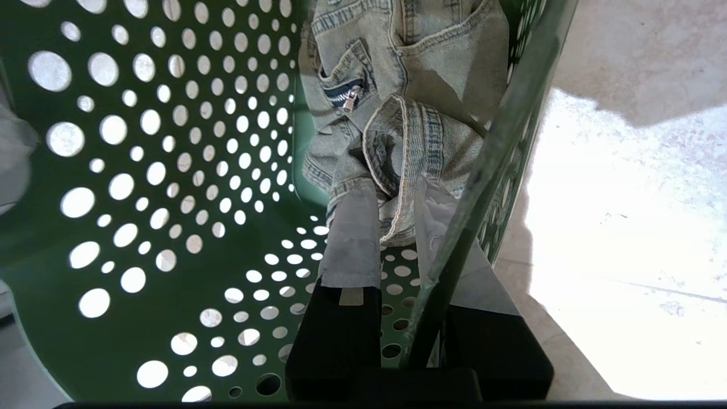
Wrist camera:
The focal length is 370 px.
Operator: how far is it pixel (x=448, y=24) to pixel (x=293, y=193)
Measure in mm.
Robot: 244
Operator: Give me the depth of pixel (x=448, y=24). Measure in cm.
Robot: 29
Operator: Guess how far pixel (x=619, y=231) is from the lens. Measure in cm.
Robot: 37
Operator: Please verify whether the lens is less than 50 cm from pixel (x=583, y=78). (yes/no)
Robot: yes
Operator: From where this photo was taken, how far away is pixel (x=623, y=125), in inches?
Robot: 13
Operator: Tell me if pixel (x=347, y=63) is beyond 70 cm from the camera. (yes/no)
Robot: no
